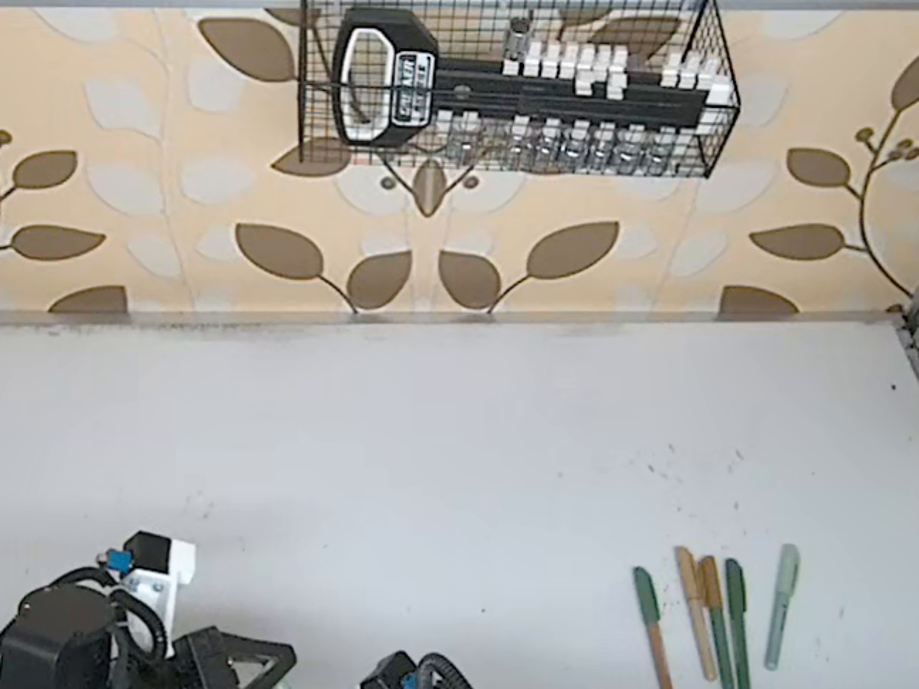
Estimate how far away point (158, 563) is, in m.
0.74
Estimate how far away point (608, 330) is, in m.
1.23
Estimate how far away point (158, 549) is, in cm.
74.5
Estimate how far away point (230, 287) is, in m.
1.25
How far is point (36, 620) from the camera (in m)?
0.61
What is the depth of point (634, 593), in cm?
100.1
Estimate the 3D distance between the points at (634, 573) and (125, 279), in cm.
67.2
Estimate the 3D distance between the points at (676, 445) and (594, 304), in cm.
23.0
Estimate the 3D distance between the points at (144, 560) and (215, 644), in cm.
8.1
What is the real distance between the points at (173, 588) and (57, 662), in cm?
14.1
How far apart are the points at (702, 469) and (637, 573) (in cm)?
15.6
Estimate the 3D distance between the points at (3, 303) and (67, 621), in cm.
76.5
